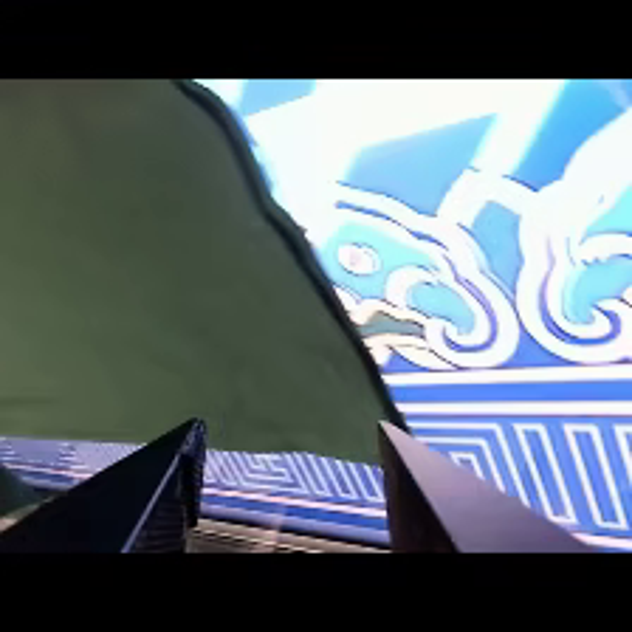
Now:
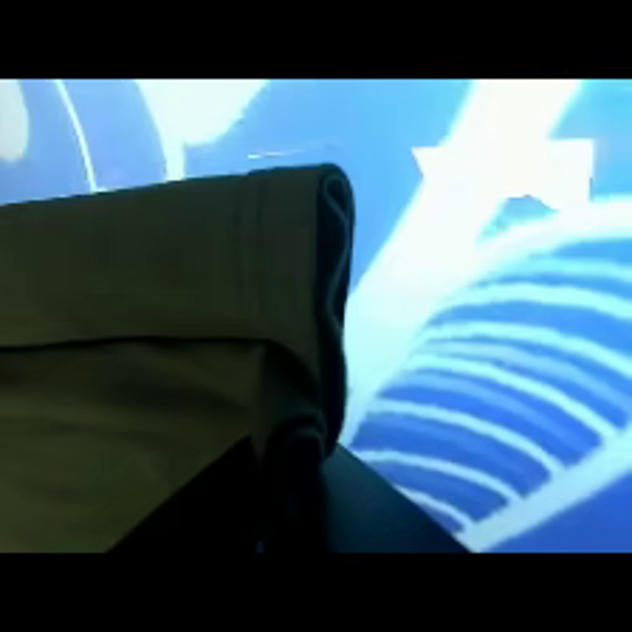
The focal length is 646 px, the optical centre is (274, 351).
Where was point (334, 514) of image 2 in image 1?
on the gripper
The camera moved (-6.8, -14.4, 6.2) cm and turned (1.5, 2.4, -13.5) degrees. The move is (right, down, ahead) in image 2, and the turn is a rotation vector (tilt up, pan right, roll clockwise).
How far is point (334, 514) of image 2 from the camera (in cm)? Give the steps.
Same point in image 1: it moves with the camera, so can't triangulate
Depth by eye: about 10.8 cm
